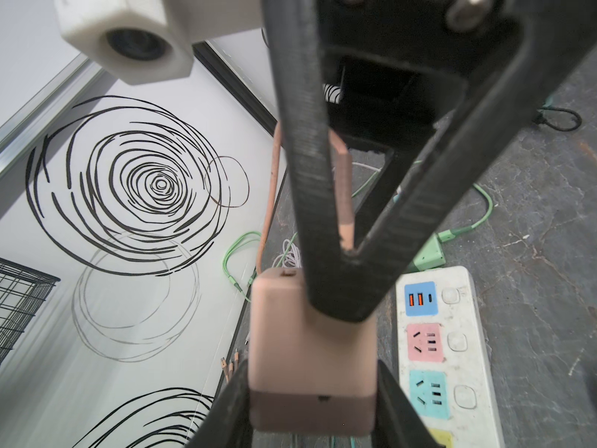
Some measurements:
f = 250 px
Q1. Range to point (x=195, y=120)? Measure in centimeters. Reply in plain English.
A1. The distance from the camera to point (x=195, y=120) is 58.4 centimeters.

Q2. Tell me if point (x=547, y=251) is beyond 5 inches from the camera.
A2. yes

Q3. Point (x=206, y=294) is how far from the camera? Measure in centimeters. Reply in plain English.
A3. Point (x=206, y=294) is at a depth of 53.3 centimeters.

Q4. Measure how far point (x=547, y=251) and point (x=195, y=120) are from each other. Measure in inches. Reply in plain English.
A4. Taking depth into account, point (x=547, y=251) and point (x=195, y=120) are 25.3 inches apart.

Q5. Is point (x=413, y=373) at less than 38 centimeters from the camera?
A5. yes

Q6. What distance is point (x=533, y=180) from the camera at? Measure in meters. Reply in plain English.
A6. In camera coordinates, point (x=533, y=180) has a depth of 0.272 meters.

